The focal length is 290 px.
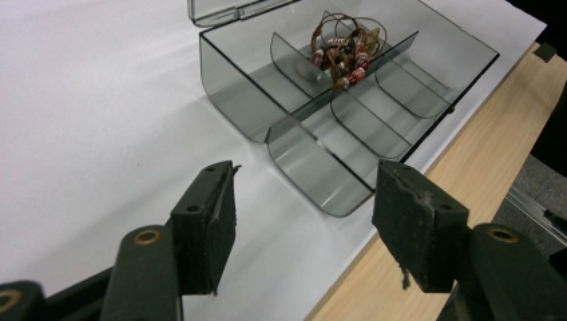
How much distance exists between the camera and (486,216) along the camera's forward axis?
0.213 meters

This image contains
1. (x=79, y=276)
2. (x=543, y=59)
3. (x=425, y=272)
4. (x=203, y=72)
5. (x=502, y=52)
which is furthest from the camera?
(x=543, y=59)

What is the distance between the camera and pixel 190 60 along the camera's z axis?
20.9cm

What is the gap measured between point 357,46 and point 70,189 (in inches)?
7.50

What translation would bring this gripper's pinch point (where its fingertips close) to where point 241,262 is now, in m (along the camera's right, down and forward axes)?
(-0.030, 0.043, 0.029)

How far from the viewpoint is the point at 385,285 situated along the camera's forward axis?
0.559 ft

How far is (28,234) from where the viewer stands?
0.422 ft

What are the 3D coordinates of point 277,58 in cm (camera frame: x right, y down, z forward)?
(-0.5, -7.6, 21.4)

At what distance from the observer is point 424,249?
69 millimetres

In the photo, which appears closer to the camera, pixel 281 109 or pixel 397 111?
pixel 281 109

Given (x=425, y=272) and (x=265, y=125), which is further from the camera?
(x=265, y=125)

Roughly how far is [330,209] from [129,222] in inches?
4.02

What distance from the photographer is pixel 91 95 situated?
174 millimetres

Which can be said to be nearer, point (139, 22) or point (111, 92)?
point (111, 92)

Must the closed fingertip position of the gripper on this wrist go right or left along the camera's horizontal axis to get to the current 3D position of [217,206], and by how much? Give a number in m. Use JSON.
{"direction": "left", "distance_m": 0.027}

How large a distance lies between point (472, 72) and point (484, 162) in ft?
0.246

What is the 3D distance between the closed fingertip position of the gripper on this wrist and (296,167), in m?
0.045

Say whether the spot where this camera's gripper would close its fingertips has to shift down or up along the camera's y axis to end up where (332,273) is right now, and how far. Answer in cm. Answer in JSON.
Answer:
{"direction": "down", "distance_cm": 5.1}

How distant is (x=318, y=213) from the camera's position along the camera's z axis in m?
0.166

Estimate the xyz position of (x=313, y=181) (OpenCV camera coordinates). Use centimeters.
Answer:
(1.6, 1.1, 15.4)

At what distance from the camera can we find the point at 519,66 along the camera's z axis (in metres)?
0.337

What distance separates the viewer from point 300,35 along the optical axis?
22.8cm

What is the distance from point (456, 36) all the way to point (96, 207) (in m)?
0.273

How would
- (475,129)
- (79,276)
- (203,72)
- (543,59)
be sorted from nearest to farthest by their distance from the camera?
1. (79,276)
2. (203,72)
3. (475,129)
4. (543,59)

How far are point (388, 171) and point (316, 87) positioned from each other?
132 mm

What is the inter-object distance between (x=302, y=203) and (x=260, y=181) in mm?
28

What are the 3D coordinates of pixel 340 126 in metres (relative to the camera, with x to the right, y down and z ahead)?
(0.039, -0.024, 0.203)
